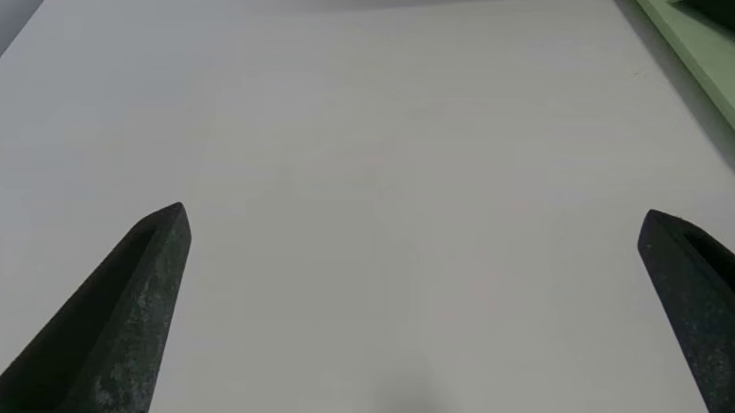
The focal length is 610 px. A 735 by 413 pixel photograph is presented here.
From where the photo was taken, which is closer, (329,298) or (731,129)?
(329,298)

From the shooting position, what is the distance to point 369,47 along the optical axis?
0.385m

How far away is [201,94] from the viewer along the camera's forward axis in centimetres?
36.0

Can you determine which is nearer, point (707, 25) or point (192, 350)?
point (192, 350)

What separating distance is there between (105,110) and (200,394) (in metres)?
0.209

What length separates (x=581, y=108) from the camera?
320 millimetres

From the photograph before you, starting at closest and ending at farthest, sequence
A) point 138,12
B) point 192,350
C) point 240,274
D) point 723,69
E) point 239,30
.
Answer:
point 192,350
point 240,274
point 723,69
point 239,30
point 138,12

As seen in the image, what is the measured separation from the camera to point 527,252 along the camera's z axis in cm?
25.1

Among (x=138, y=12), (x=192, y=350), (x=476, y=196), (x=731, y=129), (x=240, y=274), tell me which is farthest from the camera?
(x=138, y=12)

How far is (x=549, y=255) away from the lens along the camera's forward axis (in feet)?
0.818

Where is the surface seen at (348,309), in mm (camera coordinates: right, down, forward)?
(-7, 41, 237)

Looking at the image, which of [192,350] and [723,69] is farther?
[723,69]

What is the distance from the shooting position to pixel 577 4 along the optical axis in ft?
1.330

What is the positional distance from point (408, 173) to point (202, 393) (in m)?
0.139

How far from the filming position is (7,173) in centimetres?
32.1

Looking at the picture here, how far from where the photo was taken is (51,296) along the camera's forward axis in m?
0.255

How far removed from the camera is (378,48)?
383 millimetres

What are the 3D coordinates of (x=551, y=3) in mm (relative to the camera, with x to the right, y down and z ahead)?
(121, -133, 409)

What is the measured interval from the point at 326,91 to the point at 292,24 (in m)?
0.090

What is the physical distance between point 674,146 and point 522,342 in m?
0.140

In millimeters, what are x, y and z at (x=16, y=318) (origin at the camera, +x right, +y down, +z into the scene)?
(-145, 46, 247)

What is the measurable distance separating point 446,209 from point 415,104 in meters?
0.084

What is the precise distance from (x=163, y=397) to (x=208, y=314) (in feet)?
0.125
